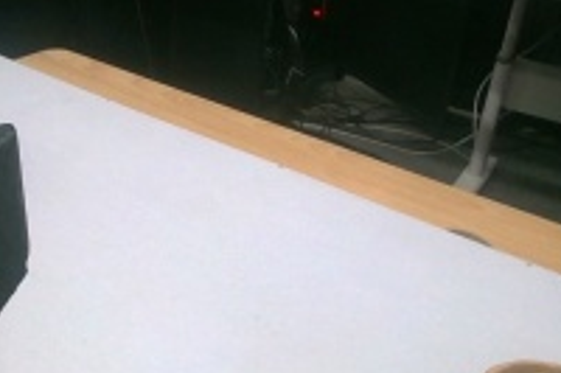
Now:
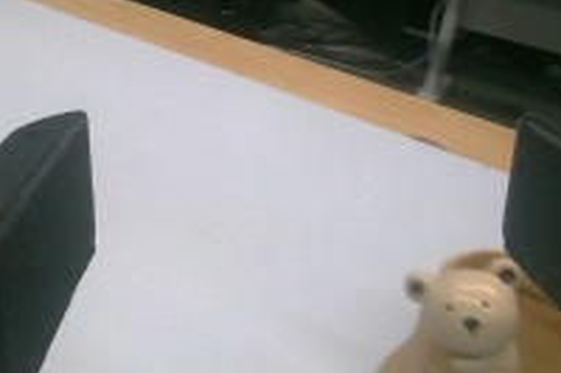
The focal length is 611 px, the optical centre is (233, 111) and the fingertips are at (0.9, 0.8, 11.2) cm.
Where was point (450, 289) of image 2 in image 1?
out of view
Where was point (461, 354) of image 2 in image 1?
out of view
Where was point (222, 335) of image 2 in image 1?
out of view
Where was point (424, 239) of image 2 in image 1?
[467, 342]
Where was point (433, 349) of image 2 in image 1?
out of view
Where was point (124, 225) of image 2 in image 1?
[164, 316]
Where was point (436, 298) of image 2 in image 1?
out of view
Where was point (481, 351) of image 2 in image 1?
out of view
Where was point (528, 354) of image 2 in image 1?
out of view
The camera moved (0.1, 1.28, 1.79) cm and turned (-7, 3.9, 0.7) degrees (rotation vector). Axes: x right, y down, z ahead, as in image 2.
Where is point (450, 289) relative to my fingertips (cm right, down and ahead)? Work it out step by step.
In image 1: out of view, so can't triangulate
Estimated depth ≈ 18.5 cm
Right of the camera = (x - centre x) · depth / focal length = (450 - 233) · 18.5 / 611 = 6.6 cm
Down from the camera = (y - centre y) · depth / focal length = (289 - 111) · 18.5 / 611 = 5.4 cm
Offset = (right, down, depth) - fingertips = (6.6, 5.4, 18.5) - (0.9, 0.8, 11.2) = (5.7, 4.6, 7.3) cm
Would the fingertips close on that exact spot? no
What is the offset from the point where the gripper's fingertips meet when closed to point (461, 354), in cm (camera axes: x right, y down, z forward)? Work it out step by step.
In image 1: out of view, so can't triangulate
Estimated depth ≈ 19.0 cm
Right of the camera = (x - centre x) · depth / focal length = (461 - 233) · 19.0 / 611 = 7.1 cm
Down from the camera = (y - centre y) · depth / focal length = (354 - 111) · 19.0 / 611 = 7.6 cm
Offset = (right, down, depth) - fingertips = (7.1, 7.6, 19.0) - (0.9, 0.8, 11.2) = (6.2, 6.8, 7.8) cm
Would the fingertips close on that exact spot? no
